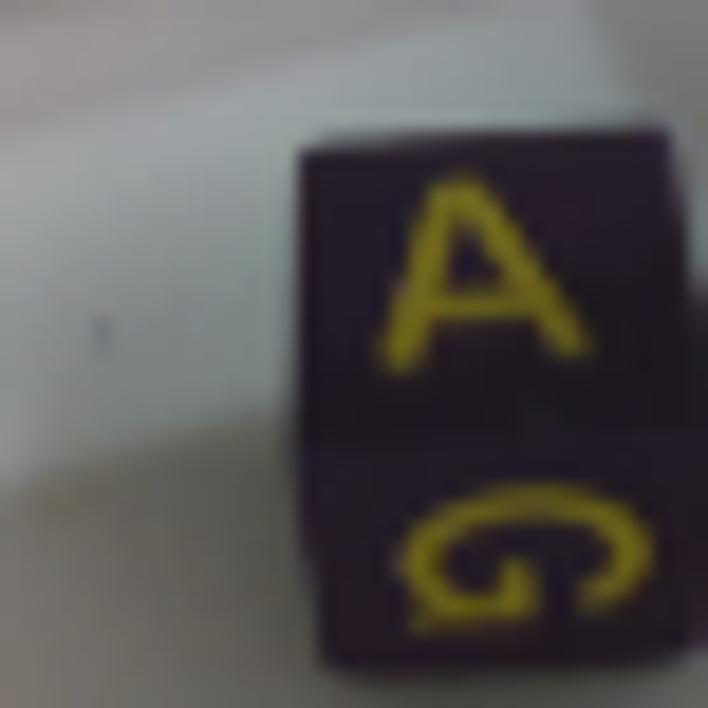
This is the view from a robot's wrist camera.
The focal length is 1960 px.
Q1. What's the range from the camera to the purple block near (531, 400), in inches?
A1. 6.1 in

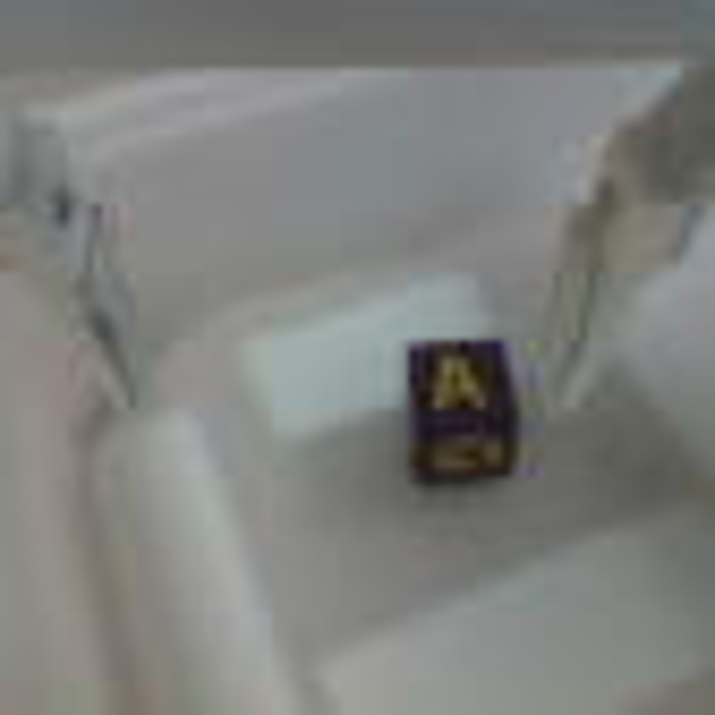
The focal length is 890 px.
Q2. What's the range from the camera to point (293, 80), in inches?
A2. 12.1 in

